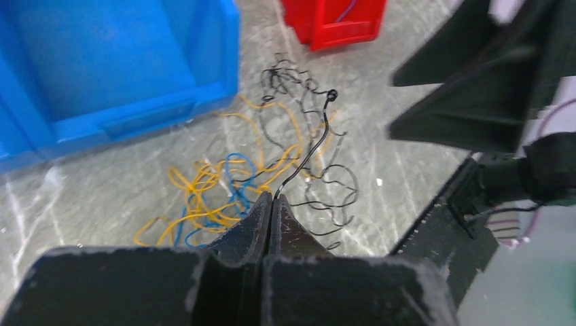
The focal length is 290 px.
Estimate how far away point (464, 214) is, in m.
0.423
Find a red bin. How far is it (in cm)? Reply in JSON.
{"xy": [320, 18], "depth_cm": 33.1}
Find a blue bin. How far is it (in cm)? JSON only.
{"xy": [119, 67], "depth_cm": 27.3}
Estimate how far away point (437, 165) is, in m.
0.440
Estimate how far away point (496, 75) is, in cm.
16.5
